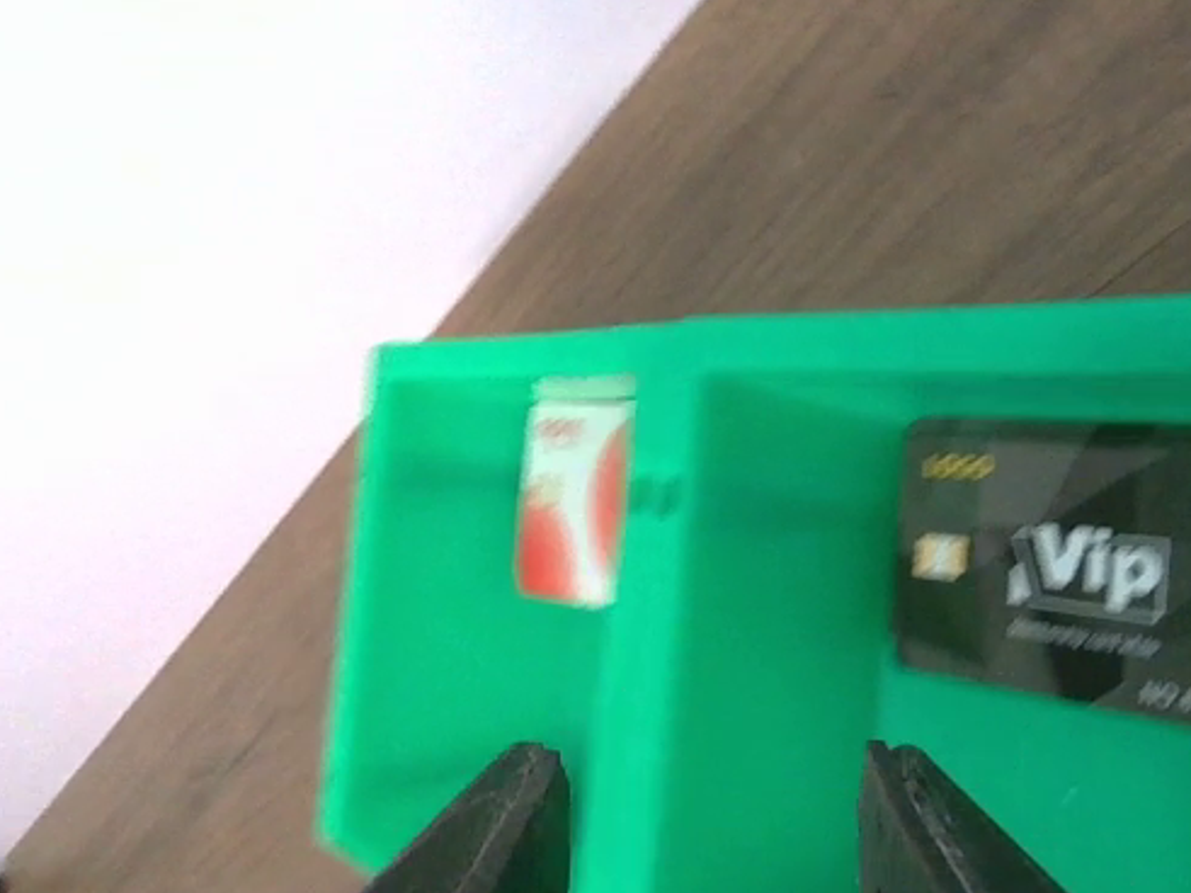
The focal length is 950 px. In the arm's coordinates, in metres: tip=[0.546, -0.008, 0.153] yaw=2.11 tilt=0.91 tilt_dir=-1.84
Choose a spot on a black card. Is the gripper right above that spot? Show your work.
Black card: at (1095, 566)
Going straight down, the gripper lands at: (1131, 713)
Offset right in the picture ≈ -0.004 m
Offset up in the picture ≈ 0.029 m
Picture right, in the arm's axes = (cos(yaw), sin(yaw)) = (cos(2.11), sin(2.11)) = (-0.513, 0.858)
Picture up, in the arm's axes = (-sin(yaw), cos(yaw)) = (-0.858, -0.513)
Move = offset right × picture right + offset up × picture up = -0.004 × (-0.513, 0.858) + 0.029 × (-0.858, -0.513) = (-0.023, -0.018) m
New position = tip + move = (0.546, -0.008) + (-0.023, -0.018) = (0.523, -0.026) m
Distance to move = √((-0.023)² + (-0.018)²) = 0.029 m
Lined up (within 0.02 m)? 0.029 ≥ 0.02, so no
